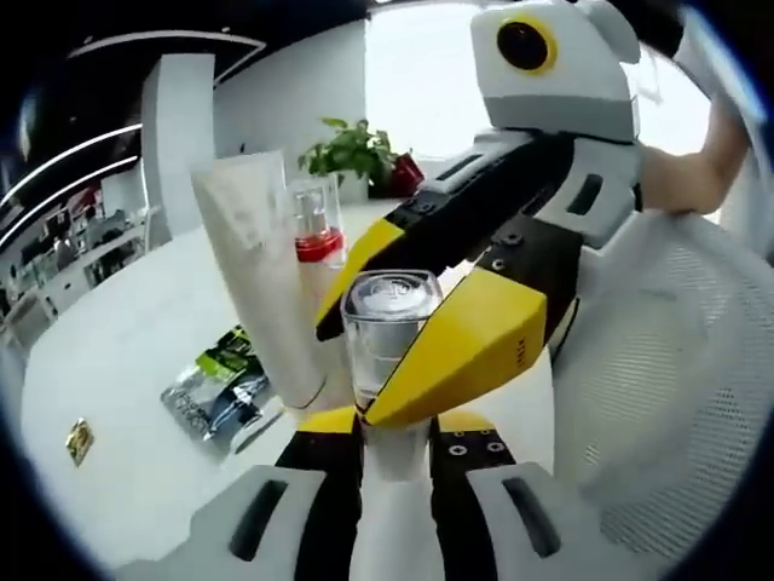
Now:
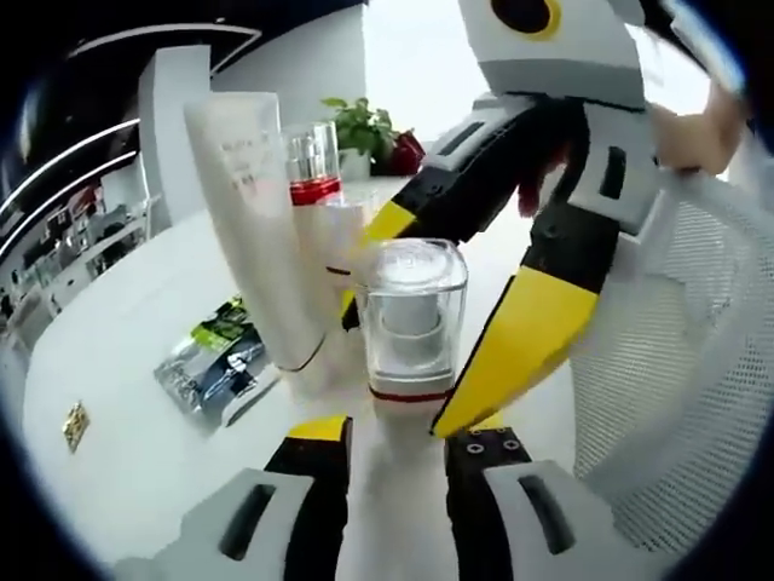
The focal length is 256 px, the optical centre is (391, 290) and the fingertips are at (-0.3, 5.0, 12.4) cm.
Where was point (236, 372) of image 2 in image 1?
[242, 403]
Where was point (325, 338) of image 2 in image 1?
[326, 381]
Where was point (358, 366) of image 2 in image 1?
[350, 393]
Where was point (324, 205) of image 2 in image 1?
[328, 261]
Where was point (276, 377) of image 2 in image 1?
[281, 409]
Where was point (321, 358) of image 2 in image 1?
[322, 398]
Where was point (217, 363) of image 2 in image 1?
[223, 394]
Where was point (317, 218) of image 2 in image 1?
[320, 271]
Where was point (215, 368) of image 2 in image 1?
[222, 399]
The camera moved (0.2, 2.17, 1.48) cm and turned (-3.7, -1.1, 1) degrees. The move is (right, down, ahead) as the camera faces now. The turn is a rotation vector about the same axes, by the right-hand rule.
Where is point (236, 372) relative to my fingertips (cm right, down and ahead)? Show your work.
Same point in image 1: (242, 403)
Lens distortion: too large to triangulate
Depth ≈ 17.2 cm
Right of the camera ≈ -12.6 cm
Down from the camera ≈ 6.6 cm
From the fingertips = (right, down, depth) - fingertips = (-12.6, 6.6, 17.2) - (-0.3, 5.0, 12.4) = (-12.3, 1.6, 4.8) cm
Would the fingertips close on that exact spot? no
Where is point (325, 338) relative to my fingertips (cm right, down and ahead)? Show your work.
Same point in image 1: (326, 381)
Lens distortion: too large to triangulate
Depth ≈ 16.5 cm
Right of the camera ≈ -4.4 cm
Down from the camera ≈ 3.2 cm
From the fingertips = (right, down, depth) - fingertips = (-4.4, 3.2, 16.5) - (-0.3, 5.0, 12.4) = (-4.1, -1.8, 4.1) cm
Would the fingertips close on that exact spot? no
